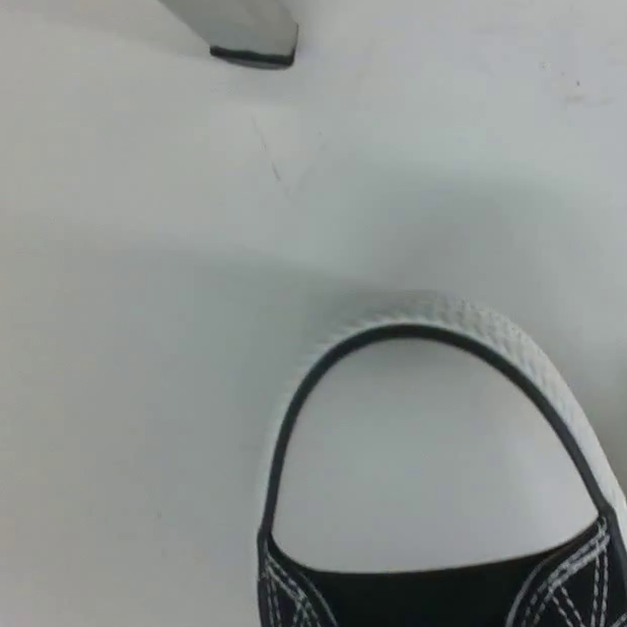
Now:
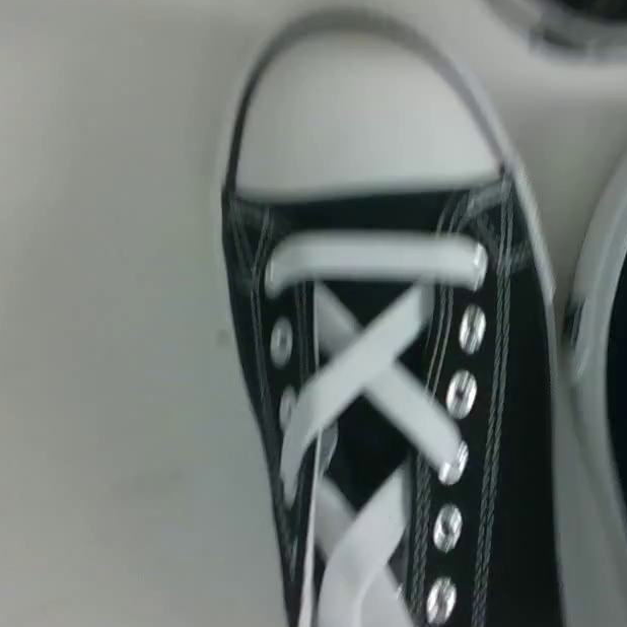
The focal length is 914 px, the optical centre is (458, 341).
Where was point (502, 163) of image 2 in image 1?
[600, 507]
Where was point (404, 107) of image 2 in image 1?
[476, 447]
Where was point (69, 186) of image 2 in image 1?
[114, 467]
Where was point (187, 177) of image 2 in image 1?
[241, 456]
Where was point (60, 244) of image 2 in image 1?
[102, 532]
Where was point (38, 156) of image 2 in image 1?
[81, 434]
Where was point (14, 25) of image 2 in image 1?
[59, 286]
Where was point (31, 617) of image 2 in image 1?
out of view
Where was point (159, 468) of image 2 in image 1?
out of view
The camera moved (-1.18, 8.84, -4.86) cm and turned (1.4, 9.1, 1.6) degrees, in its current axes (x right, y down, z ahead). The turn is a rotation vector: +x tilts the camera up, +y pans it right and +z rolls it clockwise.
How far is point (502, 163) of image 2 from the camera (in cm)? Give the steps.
In image 1: (600, 507)
Lens distortion: small
Without the rotation = (600, 507) rotated by (-1.4, -9.1, -1.6) degrees = (459, 526)
Shift in y = 526 - 163 = 363 px
Pixels from centre = 526 - 341 = 185 px
Depth = (focal length * move down - pixels from centre * move ahead) / shift = (914 * 8.84 - 185 * (-4.86)) / 363 = (8079.76 - (-899.1)) / 363 = 8978.86 / 363 = 24.7 cm
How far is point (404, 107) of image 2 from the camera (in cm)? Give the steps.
In image 1: (476, 447)
Lens distortion: small
Without the rotation = (476, 447) rotated by (-1.4, -9.1, -1.6) degrees = (333, 472)
Shift in y = 472 - 107 = 365 px
Pixels from centre = 472 - 341 = 131 px
Depth = (focal length * move down - pixels from centre * move ahead) / shift = (914 * 8.84 - 131 * (-4.86)) / 365 = (8079.76 - (-636.66)) / 365 = 8716.42 / 365 = 23.9 cm
